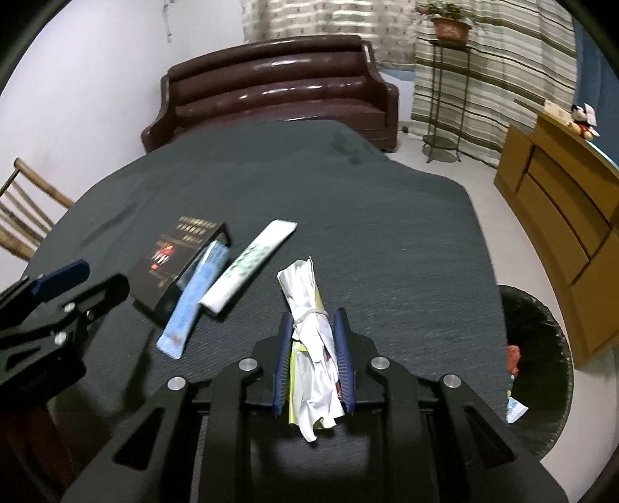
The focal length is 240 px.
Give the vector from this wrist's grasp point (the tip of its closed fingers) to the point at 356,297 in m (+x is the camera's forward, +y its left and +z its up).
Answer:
(0.011, -0.025, 0.014)

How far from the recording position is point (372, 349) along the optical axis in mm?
86

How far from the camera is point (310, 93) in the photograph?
5.013 feet

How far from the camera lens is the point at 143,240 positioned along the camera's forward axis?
20.1cm

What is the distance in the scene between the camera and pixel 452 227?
172 millimetres

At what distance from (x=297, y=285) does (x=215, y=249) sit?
2.88 inches

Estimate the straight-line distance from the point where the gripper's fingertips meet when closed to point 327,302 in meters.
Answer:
0.017

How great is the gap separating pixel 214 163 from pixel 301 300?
281 millimetres

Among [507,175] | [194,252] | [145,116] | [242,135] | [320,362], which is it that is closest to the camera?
[320,362]

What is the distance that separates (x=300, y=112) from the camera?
1.384 m

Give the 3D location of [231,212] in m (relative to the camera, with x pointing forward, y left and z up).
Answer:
(0.212, 0.078, 0.046)

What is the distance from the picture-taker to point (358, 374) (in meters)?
0.073

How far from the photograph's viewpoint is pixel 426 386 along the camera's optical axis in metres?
0.067

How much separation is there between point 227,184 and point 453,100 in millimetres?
1911

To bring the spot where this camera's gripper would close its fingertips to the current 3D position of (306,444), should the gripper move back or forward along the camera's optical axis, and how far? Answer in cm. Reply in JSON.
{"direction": "back", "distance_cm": 4.3}

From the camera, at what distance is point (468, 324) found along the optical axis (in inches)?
4.57

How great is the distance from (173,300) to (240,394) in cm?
10.2

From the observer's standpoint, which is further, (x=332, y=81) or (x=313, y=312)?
(x=332, y=81)

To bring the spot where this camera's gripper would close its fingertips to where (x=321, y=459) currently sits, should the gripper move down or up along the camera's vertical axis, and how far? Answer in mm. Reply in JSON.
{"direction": "down", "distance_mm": 54}

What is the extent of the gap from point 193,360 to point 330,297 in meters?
0.093

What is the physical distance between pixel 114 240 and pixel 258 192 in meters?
0.190

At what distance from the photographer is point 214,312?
0.140m

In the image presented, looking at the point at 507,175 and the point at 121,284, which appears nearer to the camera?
the point at 121,284

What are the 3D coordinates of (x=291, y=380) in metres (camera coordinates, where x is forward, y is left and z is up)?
(0.087, 0.009, -0.048)

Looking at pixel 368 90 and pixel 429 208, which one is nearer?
pixel 429 208

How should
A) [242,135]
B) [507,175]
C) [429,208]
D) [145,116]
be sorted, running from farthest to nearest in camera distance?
[145,116], [507,175], [242,135], [429,208]

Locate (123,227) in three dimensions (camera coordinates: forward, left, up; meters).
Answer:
(0.225, 0.239, 0.041)
